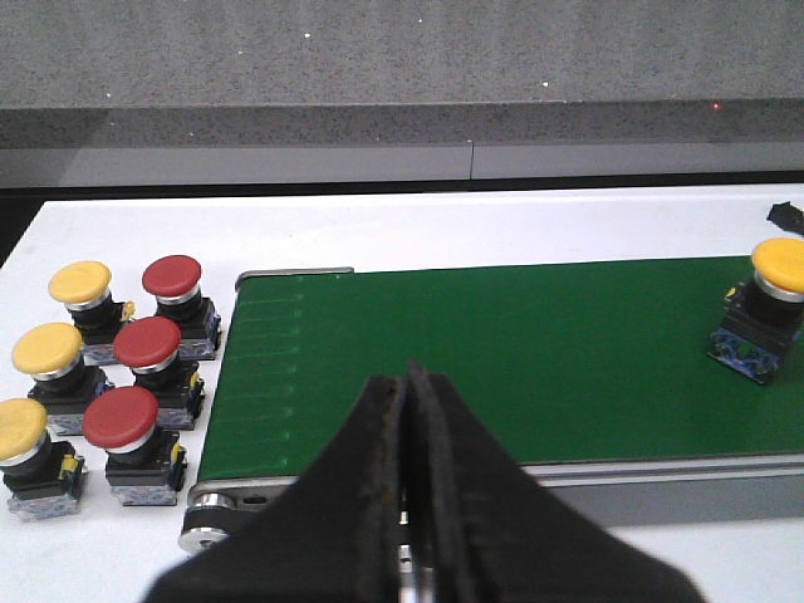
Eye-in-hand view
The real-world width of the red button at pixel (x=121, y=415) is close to 0.037 metres.
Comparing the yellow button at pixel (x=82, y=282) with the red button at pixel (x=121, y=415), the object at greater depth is the yellow button.
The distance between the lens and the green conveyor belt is 0.359 metres.
